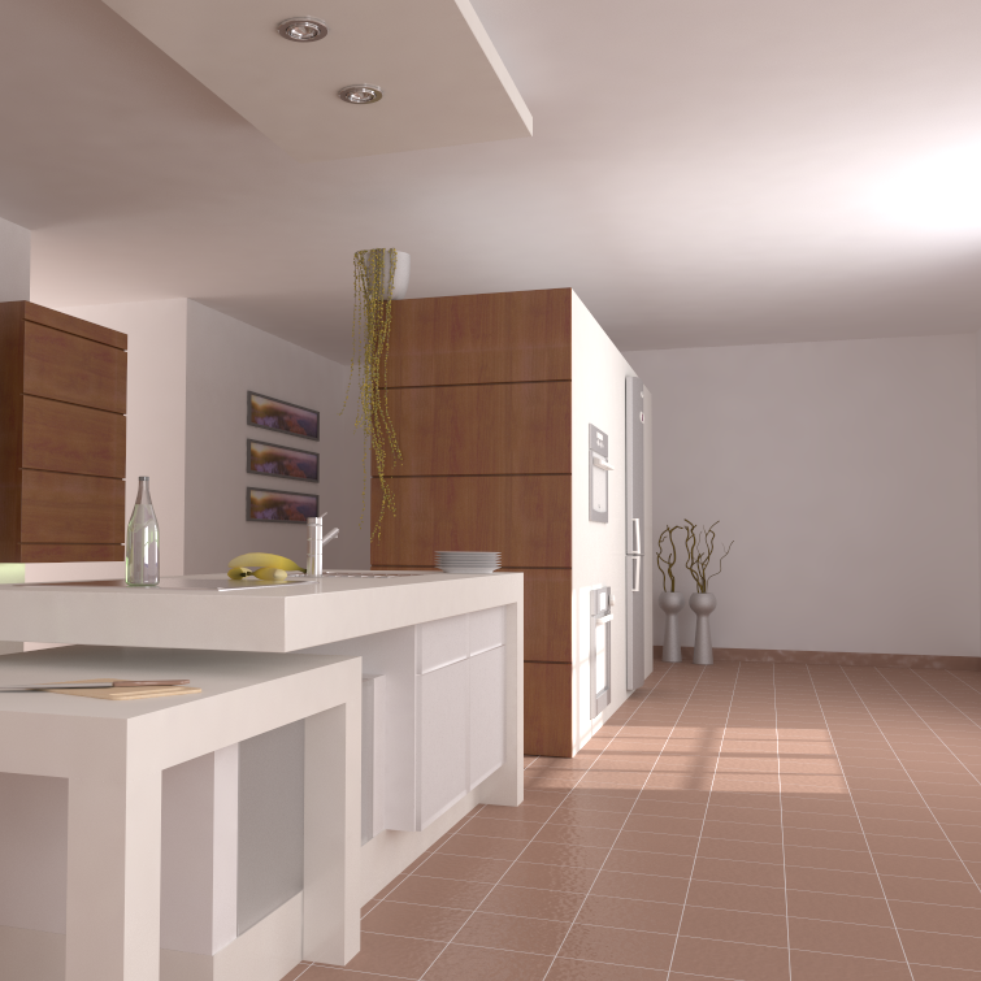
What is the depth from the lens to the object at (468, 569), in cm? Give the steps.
Edges: (440, 571), (498, 569)
Actual span across the line of sight ≈ 19.8 cm
Apparent span = √((498 - 440)² + (571 - 569)²) = 58 px
Focal length ≈ 1150 px
Depth = focal length × actual span / apparent span = 1150 × 19.8 / 58 = 392.6 cm
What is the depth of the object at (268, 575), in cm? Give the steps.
Edges: (254, 571), (287, 576)
Actual span across the line of sight ≈ 8.7 cm
Apparent span = √((287 - 254)² + (576 - 571)²) = 33 px
Depth = focal length × actual span / apparent span = 1150 × 8.7 / 33 = 303.2 cm
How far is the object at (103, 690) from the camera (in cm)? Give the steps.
Edges: (30, 689), (200, 689)
Actual span across the line of sight ≈ 28.5 cm
Apparent span = 200 - 30 = 170 px
Depth = focal length × actual span / apparent span = 1150 × 28.5 / 170 = 192.8 cm
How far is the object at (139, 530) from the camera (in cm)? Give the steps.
Edges: (142, 476), (142, 585)
Actual span across the line of sight ≈ 23.1 cm
Apparent span = 585 - 476 = 109 px
Depth = focal length × actual span / apparent span = 1150 × 23.1 / 109 = 243.7 cm
